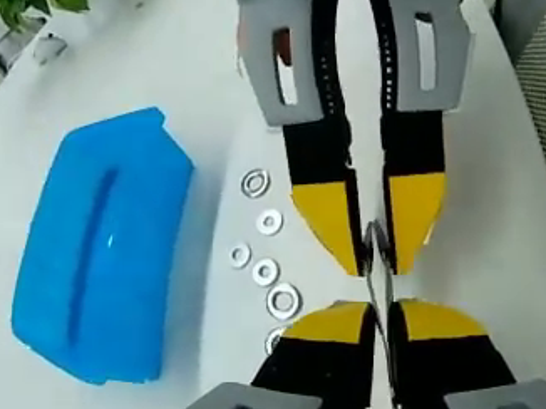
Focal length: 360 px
<question>Say which is more distant from the camera: the point at 407,86 or the point at 113,185. Answer in a sentence.</question>
<answer>Checking the point at 407,86 against the point at 113,185, the farther from the camera turns out to be the point at 113,185.</answer>
<question>In three-dimensional space, how far apart are the point at 429,225 and the point at 538,287? Answer in a sentence.</question>
<answer>A straight line from the point at 429,225 to the point at 538,287 would be 2.8 inches long.</answer>
<question>The point at 538,287 — depth? Answer in a sentence.</question>
<answer>The range from the camera to the point at 538,287 is 5.0 inches.</answer>
